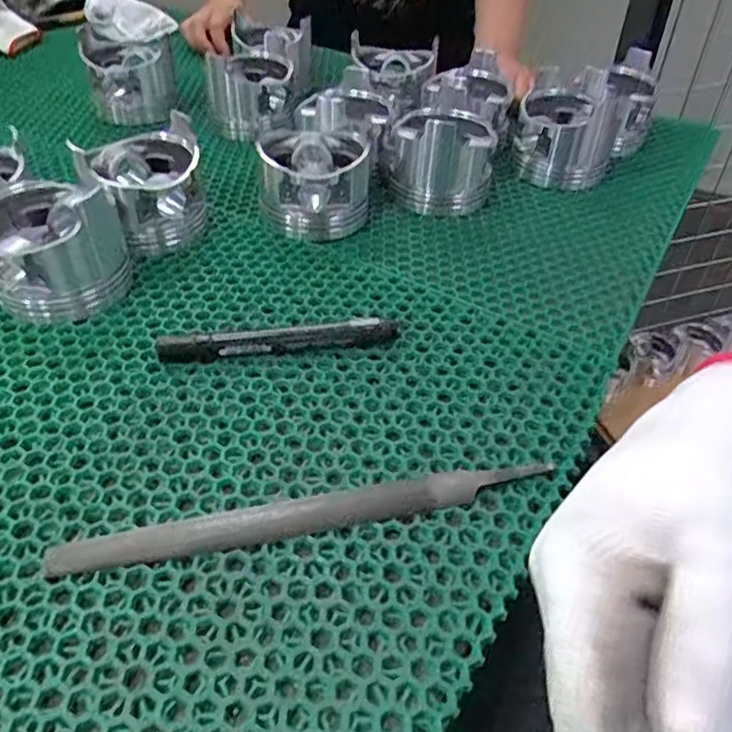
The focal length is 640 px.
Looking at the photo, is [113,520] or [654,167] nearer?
[113,520]

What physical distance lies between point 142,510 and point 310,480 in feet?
0.27

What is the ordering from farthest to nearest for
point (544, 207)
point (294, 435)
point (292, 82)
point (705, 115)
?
1. point (705, 115)
2. point (292, 82)
3. point (544, 207)
4. point (294, 435)

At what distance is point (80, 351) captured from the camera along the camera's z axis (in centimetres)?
38.8

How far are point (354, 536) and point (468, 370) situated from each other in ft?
0.43

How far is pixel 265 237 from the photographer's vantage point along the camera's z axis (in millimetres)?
486

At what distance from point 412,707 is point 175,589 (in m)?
0.11

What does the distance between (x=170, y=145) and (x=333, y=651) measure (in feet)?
1.27

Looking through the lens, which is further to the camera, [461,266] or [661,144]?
[661,144]

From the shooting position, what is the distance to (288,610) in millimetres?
276

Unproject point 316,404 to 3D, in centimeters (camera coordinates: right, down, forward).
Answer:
(-2.8, 2.2, 36.3)

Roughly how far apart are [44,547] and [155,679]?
0.09 m

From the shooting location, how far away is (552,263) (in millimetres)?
478

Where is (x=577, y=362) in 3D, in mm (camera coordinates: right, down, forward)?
(131, -2, 394)

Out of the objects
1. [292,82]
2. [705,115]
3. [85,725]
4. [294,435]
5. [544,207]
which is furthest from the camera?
[705,115]

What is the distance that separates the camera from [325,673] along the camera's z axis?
258 mm

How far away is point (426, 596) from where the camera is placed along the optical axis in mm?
282

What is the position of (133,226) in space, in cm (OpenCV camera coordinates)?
(-16.5, -9.9, 45.1)

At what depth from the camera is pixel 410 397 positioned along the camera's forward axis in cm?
36.9

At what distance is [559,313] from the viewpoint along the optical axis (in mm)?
434

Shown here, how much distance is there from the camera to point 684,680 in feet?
0.48

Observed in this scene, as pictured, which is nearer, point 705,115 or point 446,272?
point 446,272

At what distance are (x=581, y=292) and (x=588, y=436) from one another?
13.9 cm
